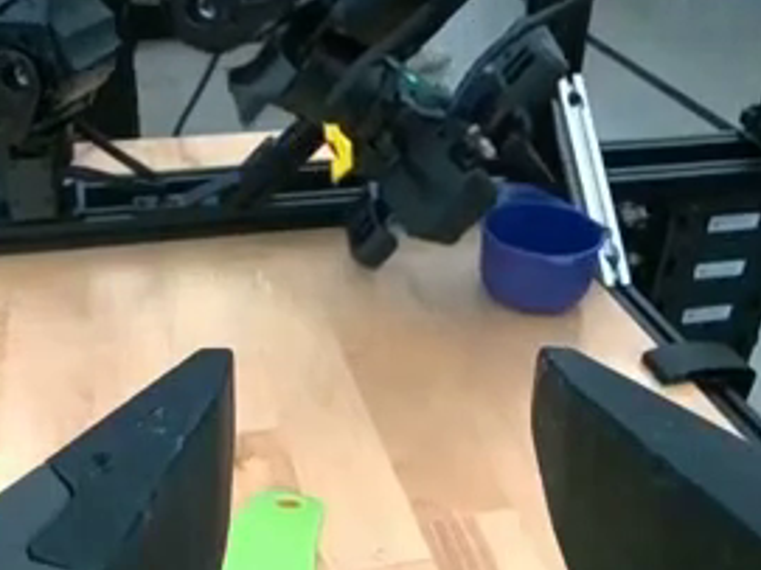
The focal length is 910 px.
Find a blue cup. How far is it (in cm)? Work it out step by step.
Pixel: (540, 237)
Edge pixels: (481, 256), (596, 256)
Size in pixels = 596 - 481 = 115 px
True size ~ 6.9 cm
Distance = focal length * true size / size in pixels = 910 * 6.9 / 115 = 54.6 cm
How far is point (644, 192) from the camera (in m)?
0.701
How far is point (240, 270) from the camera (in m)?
0.598
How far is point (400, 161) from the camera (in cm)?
52.7
